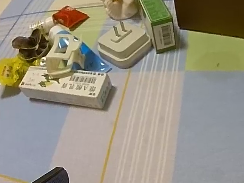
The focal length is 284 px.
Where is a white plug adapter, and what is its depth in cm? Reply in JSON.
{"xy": [123, 47], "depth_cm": 37.8}
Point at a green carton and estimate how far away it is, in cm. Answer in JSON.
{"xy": [157, 19], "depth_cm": 35.9}
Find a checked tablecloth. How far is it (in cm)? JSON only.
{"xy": [199, 129], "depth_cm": 31.5}
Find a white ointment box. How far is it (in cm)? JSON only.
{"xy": [67, 89], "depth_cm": 34.5}
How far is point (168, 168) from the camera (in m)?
0.291
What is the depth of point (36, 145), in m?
0.335
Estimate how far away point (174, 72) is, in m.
0.374
